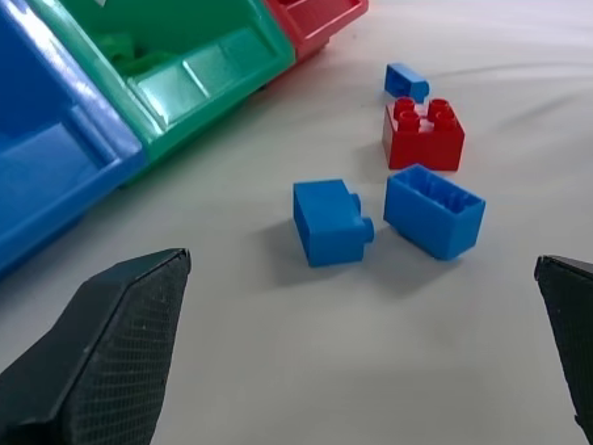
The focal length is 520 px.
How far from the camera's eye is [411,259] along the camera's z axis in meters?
0.186

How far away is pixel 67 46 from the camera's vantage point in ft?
0.582

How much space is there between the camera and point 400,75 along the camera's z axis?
0.294m

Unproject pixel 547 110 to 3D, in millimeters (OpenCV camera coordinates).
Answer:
(143, -64, 286)

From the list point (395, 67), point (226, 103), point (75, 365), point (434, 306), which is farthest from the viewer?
point (395, 67)

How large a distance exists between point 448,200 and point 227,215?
0.085 meters

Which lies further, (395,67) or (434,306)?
(395,67)

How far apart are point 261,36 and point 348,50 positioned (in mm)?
125

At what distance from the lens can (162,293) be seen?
0.288 ft

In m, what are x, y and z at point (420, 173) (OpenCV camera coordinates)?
(0.046, -0.018, 0.191)

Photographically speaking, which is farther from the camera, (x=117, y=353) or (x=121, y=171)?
(x=121, y=171)

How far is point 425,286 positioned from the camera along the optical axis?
174 millimetres

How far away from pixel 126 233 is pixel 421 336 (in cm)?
11.5

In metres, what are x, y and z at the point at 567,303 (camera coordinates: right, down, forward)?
(0.048, 0.014, 0.088)

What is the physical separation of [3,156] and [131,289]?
99mm

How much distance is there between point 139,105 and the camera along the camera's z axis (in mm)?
192

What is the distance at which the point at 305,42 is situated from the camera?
0.289 metres

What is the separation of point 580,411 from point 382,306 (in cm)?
8.7

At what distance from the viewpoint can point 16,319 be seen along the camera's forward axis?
0.164 meters

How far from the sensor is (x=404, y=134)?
0.226 metres

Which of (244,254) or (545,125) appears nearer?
(244,254)

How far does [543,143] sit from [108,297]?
240 millimetres

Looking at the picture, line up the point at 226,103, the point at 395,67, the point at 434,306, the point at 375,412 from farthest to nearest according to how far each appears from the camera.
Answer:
the point at 395,67, the point at 226,103, the point at 434,306, the point at 375,412
